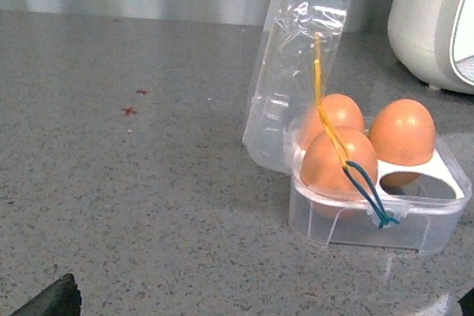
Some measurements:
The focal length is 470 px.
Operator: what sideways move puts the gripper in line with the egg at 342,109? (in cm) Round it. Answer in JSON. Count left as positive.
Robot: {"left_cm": -6}
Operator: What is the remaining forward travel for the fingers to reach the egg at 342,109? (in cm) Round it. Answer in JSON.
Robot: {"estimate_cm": 20}
